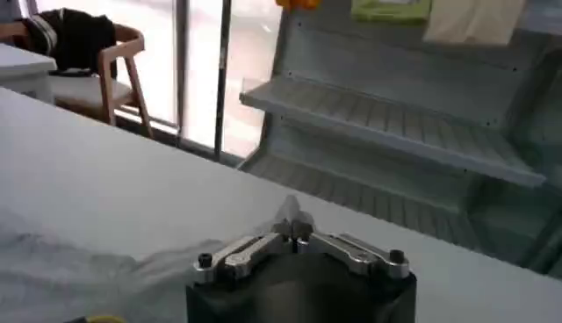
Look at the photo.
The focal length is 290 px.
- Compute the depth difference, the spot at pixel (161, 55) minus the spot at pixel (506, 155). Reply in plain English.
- Relative to the camera, the spot at pixel (161, 55) is deeper than the spot at pixel (506, 155) by 35.4 in.
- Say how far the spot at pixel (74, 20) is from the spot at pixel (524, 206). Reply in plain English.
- The spot at pixel (74, 20) and the spot at pixel (524, 206) are 88.5 in apart.
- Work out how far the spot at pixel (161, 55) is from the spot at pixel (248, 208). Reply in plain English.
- distance from the spot at pixel (161, 55) to the spot at pixel (248, 208) is roughly 68.4 in
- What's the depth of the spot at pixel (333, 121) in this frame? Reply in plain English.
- In camera coordinates, the spot at pixel (333, 121) has a depth of 34.7 in.
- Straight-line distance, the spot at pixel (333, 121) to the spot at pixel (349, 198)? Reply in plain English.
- The segment joining the spot at pixel (333, 121) and the spot at pixel (349, 198) has a length of 17.0 in.
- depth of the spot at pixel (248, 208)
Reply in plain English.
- The spot at pixel (248, 208) is at a depth of 13.8 in.
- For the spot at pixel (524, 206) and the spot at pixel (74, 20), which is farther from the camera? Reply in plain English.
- Between the spot at pixel (524, 206) and the spot at pixel (74, 20), the more distant from the lens is the spot at pixel (74, 20).
